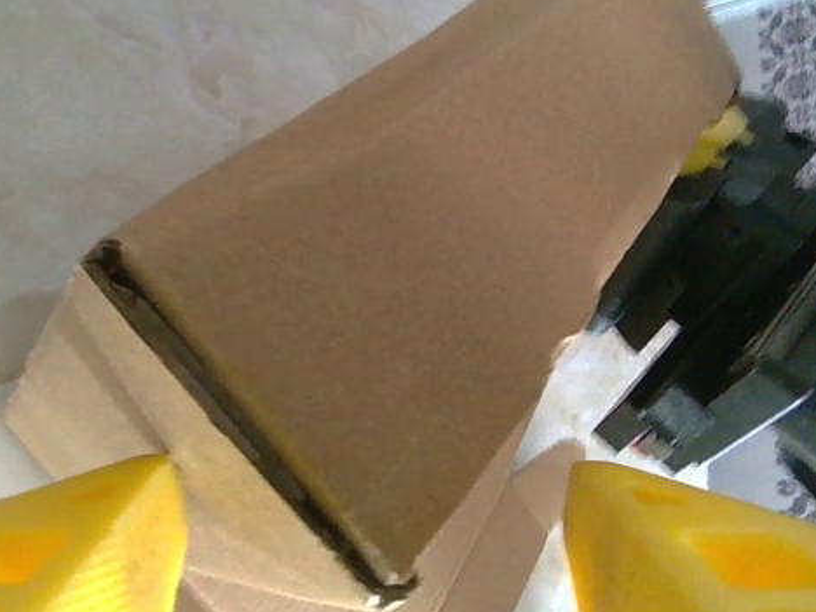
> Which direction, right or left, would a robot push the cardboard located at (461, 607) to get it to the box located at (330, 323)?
left
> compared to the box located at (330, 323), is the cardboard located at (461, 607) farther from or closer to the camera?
farther
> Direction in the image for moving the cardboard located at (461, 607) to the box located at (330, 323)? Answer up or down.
up
